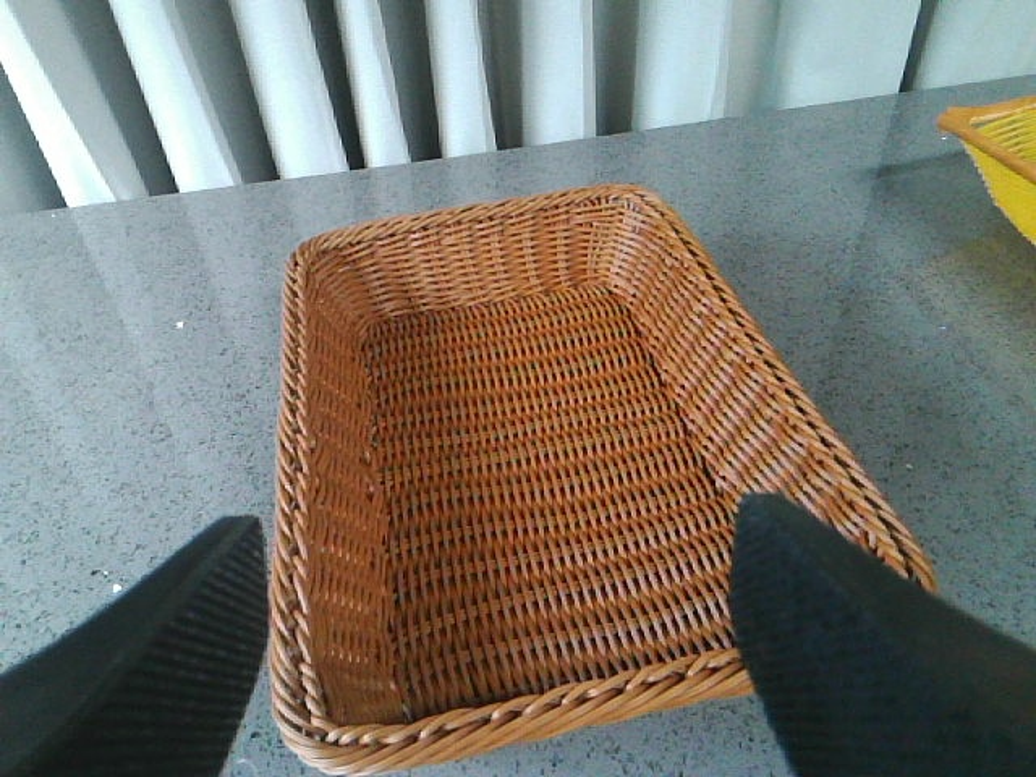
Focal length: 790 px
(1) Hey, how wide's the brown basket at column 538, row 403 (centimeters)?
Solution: 24 cm, roughly.
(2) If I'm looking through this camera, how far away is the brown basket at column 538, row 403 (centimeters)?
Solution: About 45 cm.
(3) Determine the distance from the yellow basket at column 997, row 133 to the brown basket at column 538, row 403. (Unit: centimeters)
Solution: I get 41 cm.
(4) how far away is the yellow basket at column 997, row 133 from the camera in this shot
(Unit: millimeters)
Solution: About 586 mm from the camera.
